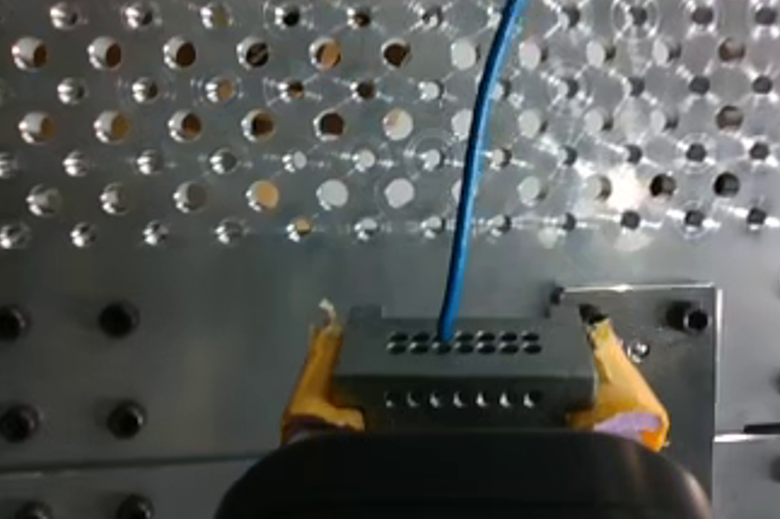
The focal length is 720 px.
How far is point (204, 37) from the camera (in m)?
0.203
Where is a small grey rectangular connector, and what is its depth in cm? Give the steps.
Position in the image: (508, 377)
Edge pixels: (336, 368), (595, 374)
Span in pixels = sqrt((595 - 336)^2 + (374 - 368)^2) = 259 px
Real span: about 4.1 cm
Distance = focal length * real span / span in pixels = 720 * 4.1 / 259 = 11.4 cm
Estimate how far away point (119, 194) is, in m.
0.207
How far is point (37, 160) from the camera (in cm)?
20.4
